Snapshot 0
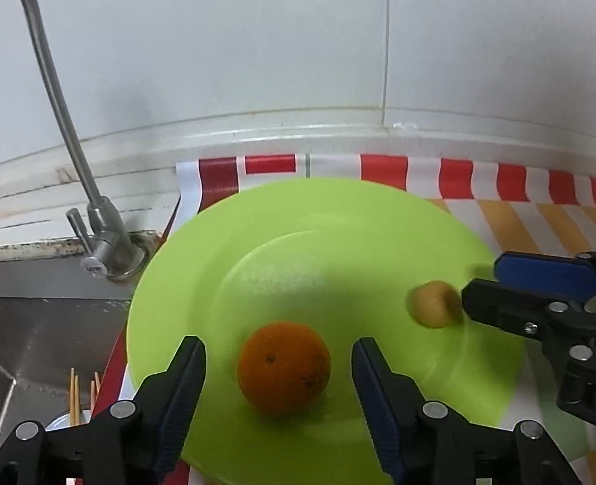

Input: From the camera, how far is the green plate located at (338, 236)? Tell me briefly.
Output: Somewhere near 234 mm.
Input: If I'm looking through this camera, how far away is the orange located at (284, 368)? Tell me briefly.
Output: About 130 mm from the camera.
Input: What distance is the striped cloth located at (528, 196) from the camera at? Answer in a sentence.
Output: It's roughly 279 mm from the lens.
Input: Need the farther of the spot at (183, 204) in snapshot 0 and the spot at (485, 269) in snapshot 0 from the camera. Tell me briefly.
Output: Looks like the spot at (183, 204) in snapshot 0.
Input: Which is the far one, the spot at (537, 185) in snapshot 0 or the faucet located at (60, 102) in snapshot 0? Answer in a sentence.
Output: I'd go with the spot at (537, 185) in snapshot 0.
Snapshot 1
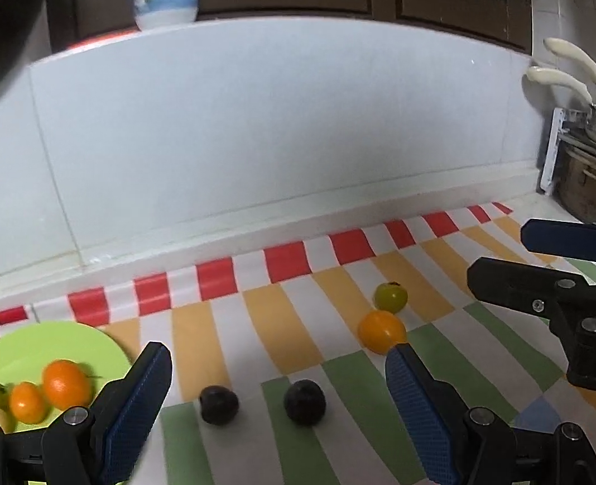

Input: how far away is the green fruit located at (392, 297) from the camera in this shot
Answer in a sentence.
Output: It's roughly 283 mm from the lens.
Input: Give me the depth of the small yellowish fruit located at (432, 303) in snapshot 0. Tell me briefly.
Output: Around 169 mm.
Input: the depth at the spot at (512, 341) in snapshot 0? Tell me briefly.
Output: 151 mm, roughly.
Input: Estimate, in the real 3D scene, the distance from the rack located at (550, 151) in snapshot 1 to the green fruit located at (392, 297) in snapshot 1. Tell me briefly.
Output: roughly 466 mm
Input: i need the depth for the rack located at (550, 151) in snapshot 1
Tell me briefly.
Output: Close to 473 mm.
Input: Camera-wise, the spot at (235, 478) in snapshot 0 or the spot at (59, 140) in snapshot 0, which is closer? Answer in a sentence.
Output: The spot at (235, 478) in snapshot 0 is closer to the camera.
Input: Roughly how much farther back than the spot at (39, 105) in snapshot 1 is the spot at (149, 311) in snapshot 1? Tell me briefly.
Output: By about 90 mm.
